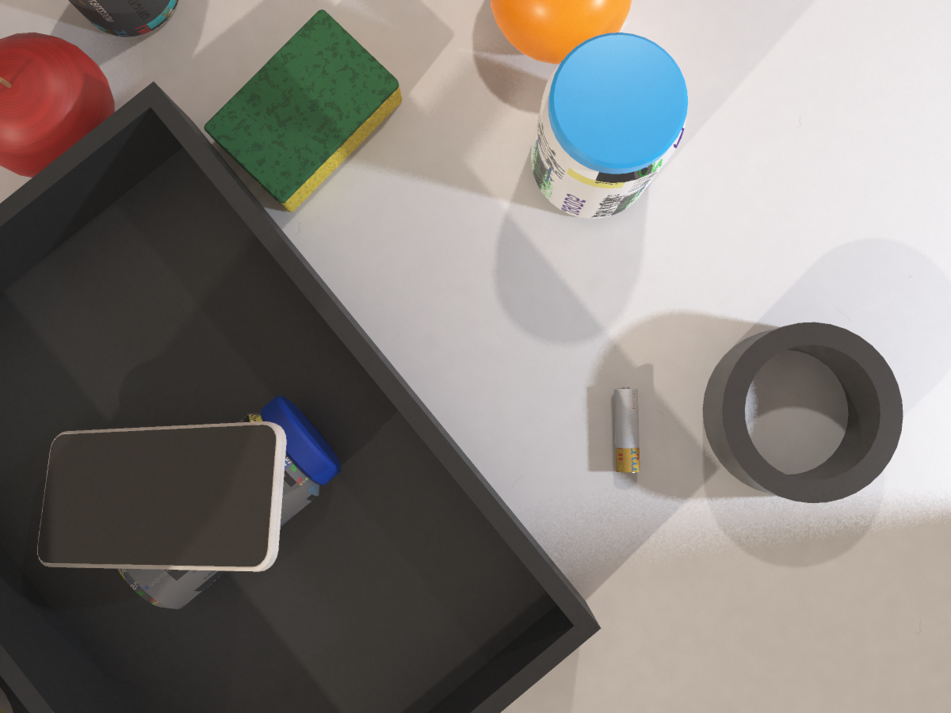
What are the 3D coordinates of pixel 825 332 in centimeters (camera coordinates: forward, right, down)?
(55.8, 19.7, -1.4)

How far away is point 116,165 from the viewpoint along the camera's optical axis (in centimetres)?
56.8

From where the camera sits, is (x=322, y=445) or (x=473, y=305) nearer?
(x=322, y=445)

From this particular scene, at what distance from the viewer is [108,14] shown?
57.7cm

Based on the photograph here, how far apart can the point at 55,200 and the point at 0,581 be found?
0.719ft

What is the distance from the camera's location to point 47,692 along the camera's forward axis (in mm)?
528

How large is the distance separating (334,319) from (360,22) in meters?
0.21

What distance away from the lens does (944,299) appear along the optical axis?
60.7 centimetres

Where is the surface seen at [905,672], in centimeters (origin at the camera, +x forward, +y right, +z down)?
(59.5, 25.8, 19.0)

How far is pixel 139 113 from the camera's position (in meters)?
0.54

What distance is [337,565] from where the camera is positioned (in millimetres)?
596

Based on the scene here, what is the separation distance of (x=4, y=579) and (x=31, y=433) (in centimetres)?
8.7

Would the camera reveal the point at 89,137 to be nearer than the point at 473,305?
Yes

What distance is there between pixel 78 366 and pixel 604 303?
322mm

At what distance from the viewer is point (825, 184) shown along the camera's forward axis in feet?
2.00

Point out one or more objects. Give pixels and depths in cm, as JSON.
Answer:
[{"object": "sponge", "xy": [305, 110], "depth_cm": 57.9}, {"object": "jar", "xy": [607, 123], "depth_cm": 49.0}]

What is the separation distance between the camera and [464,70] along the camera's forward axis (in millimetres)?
615

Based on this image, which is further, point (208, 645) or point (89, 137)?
point (208, 645)
